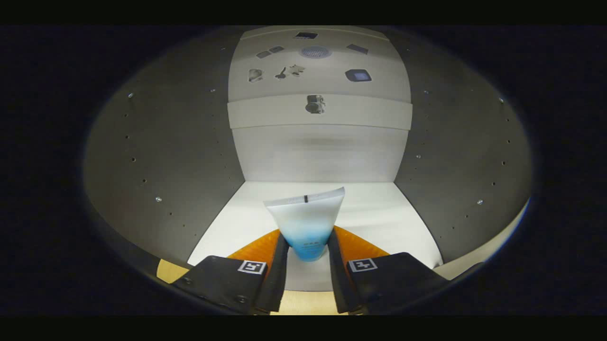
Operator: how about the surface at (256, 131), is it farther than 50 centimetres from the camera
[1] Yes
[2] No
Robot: 2
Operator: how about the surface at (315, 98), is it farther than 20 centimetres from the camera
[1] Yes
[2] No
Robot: 1
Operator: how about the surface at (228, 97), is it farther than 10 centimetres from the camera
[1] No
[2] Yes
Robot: 2
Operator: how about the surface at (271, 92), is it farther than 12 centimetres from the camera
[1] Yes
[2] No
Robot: 1
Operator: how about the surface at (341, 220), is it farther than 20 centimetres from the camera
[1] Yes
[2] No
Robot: 1
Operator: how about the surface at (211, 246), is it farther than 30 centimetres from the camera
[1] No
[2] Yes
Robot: 1
